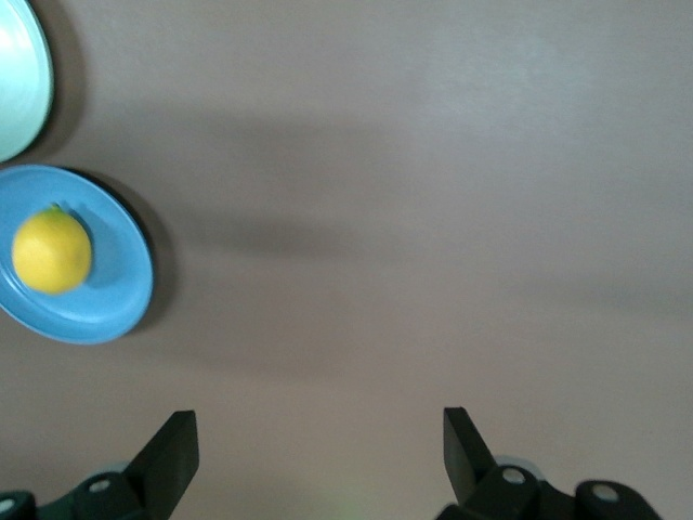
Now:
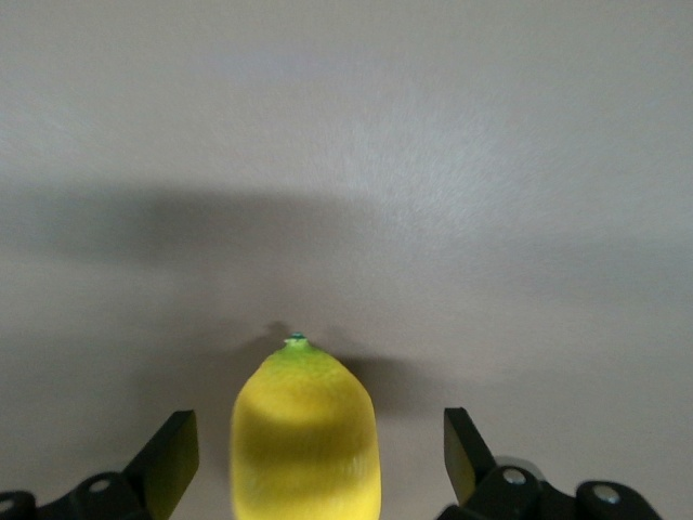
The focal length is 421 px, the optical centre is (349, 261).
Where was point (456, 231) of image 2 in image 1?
[577, 122]
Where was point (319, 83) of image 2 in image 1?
[517, 45]
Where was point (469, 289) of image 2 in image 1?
[579, 153]
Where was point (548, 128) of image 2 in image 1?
[636, 66]
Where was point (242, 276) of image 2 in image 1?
[467, 143]
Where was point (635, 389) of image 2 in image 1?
[663, 210]
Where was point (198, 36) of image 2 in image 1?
[461, 21]
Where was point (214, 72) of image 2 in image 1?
[467, 39]
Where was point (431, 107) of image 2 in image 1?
[573, 56]
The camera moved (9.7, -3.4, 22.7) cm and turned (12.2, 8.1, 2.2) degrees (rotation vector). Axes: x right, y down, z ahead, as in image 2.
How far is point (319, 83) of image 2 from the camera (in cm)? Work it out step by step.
Match in image 1: (517, 45)
Lens distortion: small
Without the rotation = (517, 45) rotated by (-12.2, -8.1, -2.2) degrees = (435, 150)
Disparity in x = 435 - 319 = 116 px
Pixels from centre = 435 - 349 = 86 px
Depth = (focal length * move right - pixels from centre * move ahead) / disparity = (421 * 9.7 - 86 * 22.7) / 116 = (4083.7 - 1952.2) / 116 = 2131.5 / 116 = 18.4 cm
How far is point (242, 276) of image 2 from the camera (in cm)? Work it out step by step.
Match in image 1: (467, 143)
Lens distortion: small
Without the rotation = (467, 143) rotated by (-12.2, -8.1, -2.2) degrees = (399, 235)
Disparity in x = 399 - 242 = 157 px
Pixels from centre = 399 - 349 = 50 px
Depth = (focal length * move right - pixels from centre * move ahead) / disparity = (421 * 9.7 - 50 * 22.7) / 157 = (4083.7 - 1135) / 157 = 2948.7 / 157 = 18.8 cm
